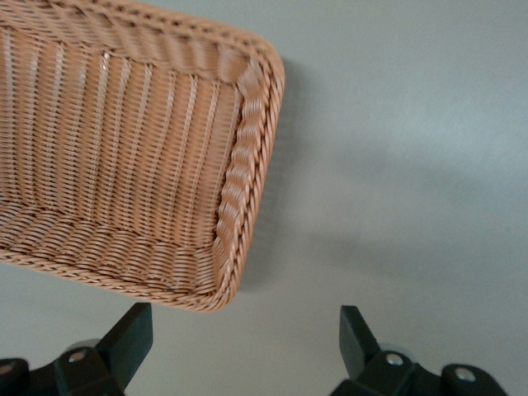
Centering the claw on the brown basket at 124,165 means moving it 0.13 m to the left and 0.08 m up.
Along where the gripper points, the separation between its tips and the brown basket at 124,165 is 0.17 m.
